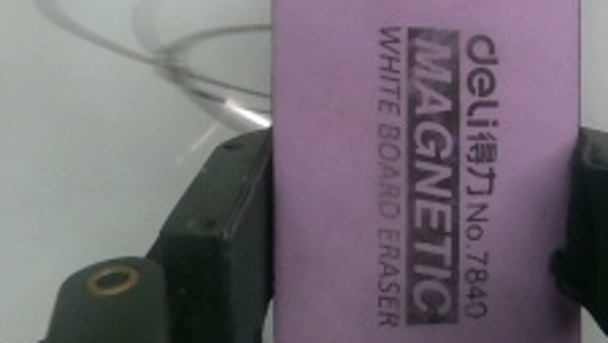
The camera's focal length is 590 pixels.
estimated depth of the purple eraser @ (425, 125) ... 3.6 inches
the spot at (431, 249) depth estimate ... 3.6 inches
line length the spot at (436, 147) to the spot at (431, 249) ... 0.6 inches
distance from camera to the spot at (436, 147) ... 3.6 inches
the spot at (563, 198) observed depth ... 3.6 inches
